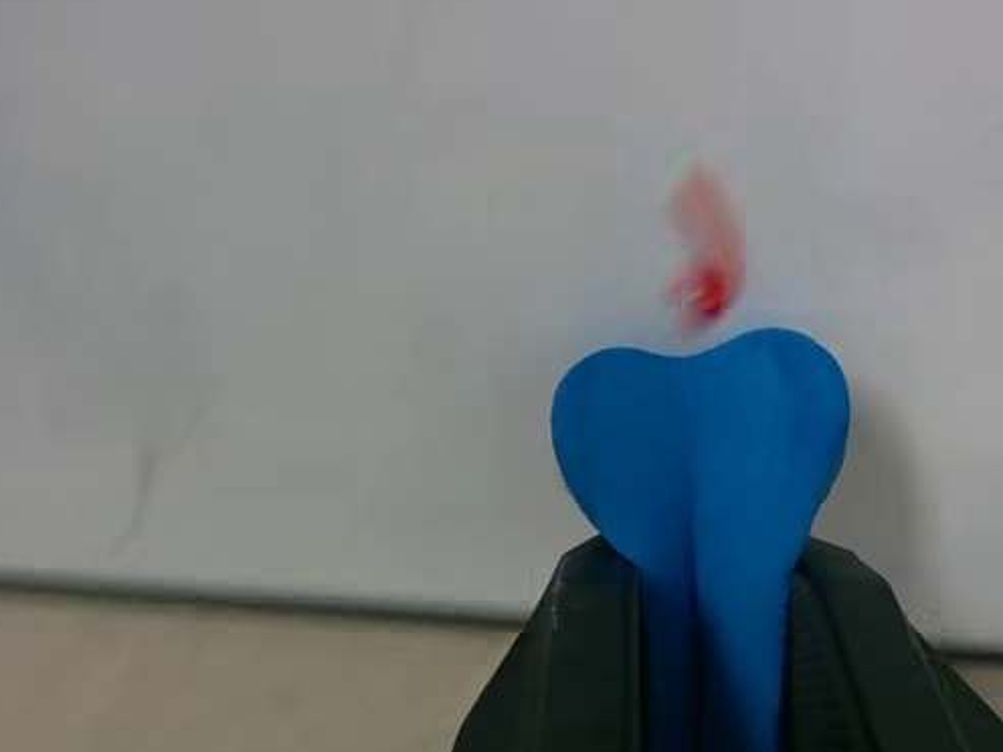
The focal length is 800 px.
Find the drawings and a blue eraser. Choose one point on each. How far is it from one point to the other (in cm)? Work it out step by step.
Drawings: at (702, 257), depth ≈ 10.3 cm
Blue eraser: at (702, 455), depth ≈ 8.8 cm
Gap across the image ≈ 2.6 cm
Depth gap = 10.3 - 8.8 = 1.5 cm
Total distance = √(gap across the image² + depth gap²) = √(2.6² + 1.5²) = 3.0 cm
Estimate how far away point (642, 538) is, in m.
0.084
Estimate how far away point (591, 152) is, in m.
0.095
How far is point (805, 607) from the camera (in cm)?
7.6
